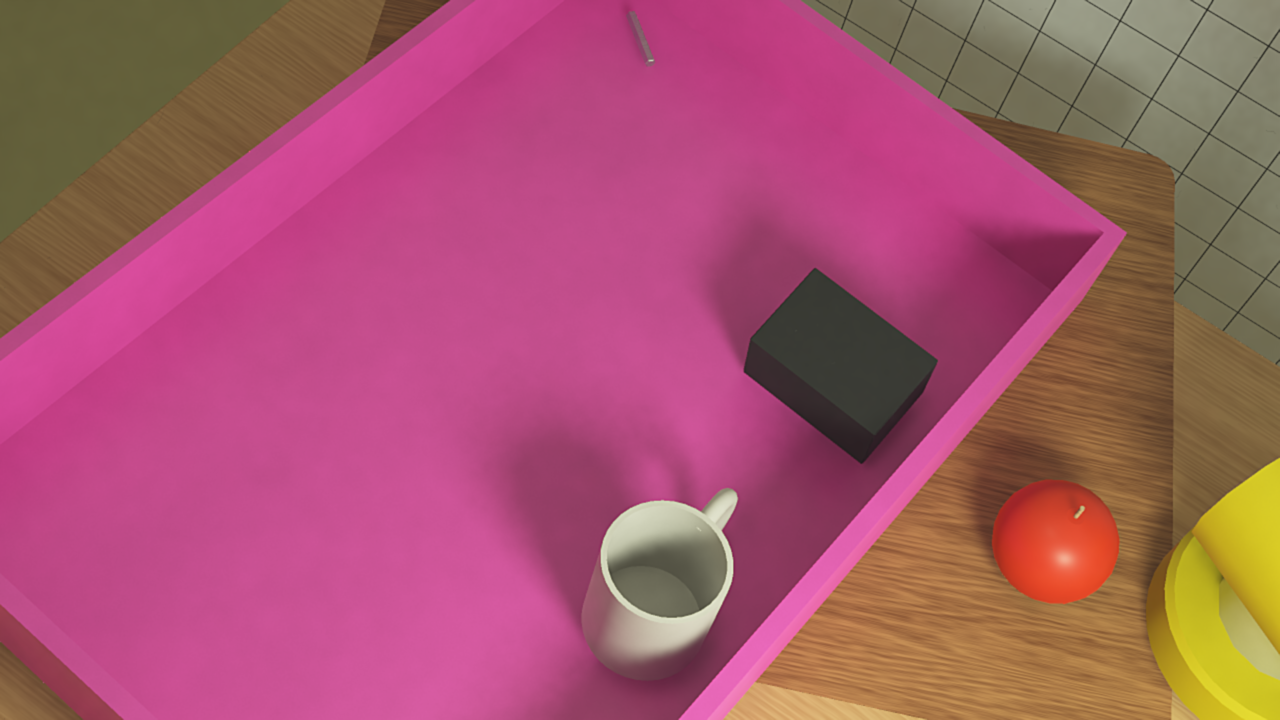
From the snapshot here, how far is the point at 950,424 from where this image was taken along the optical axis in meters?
0.975

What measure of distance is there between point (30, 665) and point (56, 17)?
4.788ft

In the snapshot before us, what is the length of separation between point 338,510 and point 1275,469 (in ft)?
1.628

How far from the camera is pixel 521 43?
3.816 feet

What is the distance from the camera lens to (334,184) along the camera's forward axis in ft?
3.551

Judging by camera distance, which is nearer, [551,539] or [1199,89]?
[551,539]

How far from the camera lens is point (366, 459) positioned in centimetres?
99.0

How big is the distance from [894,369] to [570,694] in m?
0.260

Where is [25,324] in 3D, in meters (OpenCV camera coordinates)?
(-0.319, -0.018, 0.919)

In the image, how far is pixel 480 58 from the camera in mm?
1140

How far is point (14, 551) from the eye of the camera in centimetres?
93.1

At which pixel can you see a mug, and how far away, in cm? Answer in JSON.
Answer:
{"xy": [660, 581], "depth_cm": 97.4}

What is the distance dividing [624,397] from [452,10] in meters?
0.259

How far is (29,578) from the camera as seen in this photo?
0.924 meters

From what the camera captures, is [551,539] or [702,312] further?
[702,312]

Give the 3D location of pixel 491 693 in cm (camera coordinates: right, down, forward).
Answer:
(-7.8, 17.5, 93.0)

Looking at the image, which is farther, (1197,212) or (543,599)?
(1197,212)

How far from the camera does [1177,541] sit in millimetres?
1047
